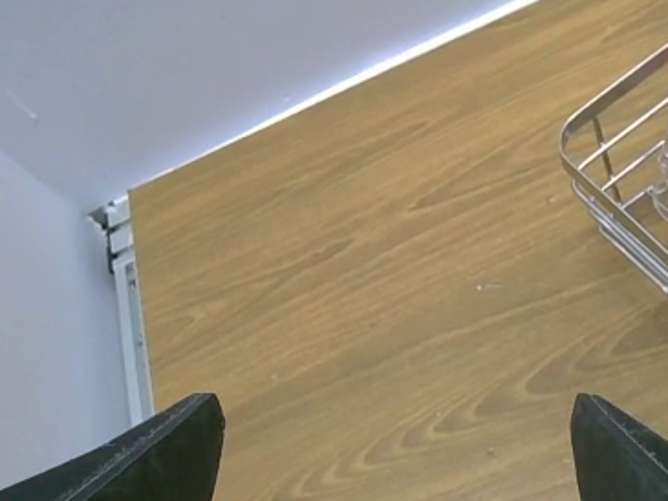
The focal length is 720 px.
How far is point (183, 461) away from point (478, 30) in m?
0.54

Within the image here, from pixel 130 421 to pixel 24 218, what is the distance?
176 millimetres

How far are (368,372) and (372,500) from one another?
0.09 meters

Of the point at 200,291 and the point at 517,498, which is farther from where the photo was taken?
the point at 200,291

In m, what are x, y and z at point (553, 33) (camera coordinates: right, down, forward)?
(0.175, -0.172, 0.571)

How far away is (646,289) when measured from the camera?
17.10 inches

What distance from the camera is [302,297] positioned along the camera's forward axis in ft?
1.75

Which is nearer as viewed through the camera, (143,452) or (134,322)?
(143,452)

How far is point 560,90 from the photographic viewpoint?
0.54 metres

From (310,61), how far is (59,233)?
249 mm

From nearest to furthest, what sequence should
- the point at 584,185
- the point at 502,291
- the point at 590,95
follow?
1. the point at 584,185
2. the point at 502,291
3. the point at 590,95

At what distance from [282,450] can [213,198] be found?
0.24 metres

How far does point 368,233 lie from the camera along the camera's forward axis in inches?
21.29

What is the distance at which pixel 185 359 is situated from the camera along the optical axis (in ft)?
1.79

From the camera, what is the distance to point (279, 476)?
0.47 meters

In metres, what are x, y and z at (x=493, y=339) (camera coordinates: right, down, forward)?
(0.104, 0.058, 0.458)

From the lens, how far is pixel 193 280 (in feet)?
1.92

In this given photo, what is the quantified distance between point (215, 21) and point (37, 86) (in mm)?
141

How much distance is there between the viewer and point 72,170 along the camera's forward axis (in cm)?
64.2

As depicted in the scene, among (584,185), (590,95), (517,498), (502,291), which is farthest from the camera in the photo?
(590,95)

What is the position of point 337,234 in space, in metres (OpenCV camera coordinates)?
(0.004, -0.011, 0.551)

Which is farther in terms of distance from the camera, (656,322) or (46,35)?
(46,35)

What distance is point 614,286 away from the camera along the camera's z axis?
1.456ft
